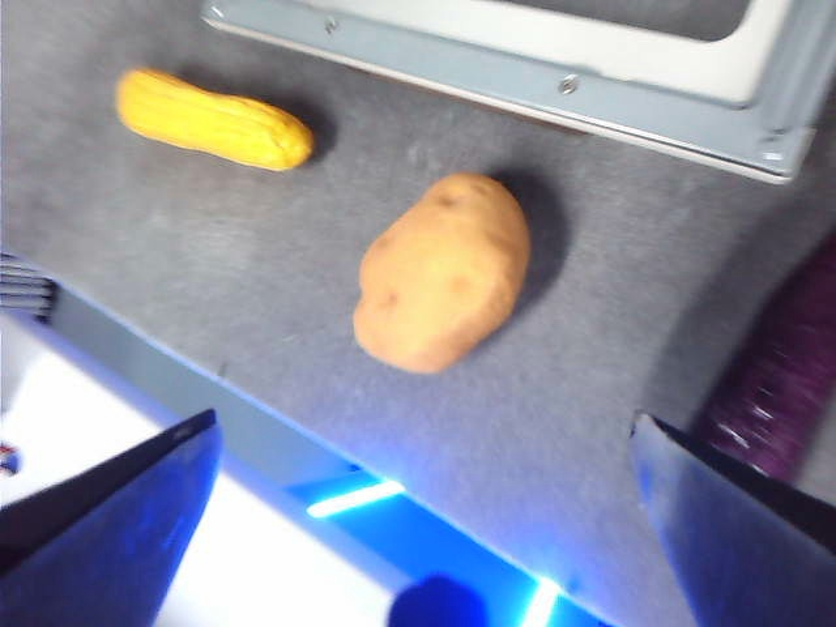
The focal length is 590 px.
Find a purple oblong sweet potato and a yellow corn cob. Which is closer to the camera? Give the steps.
Purple oblong sweet potato: pixel (784, 379), depth ≈ 20.1 cm
Yellow corn cob: pixel (216, 120), depth ≈ 31.5 cm
Comparison: 20.1 < 31.5
Closer: purple oblong sweet potato
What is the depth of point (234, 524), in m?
0.342
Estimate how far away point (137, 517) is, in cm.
9.7
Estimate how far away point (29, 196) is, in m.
0.431
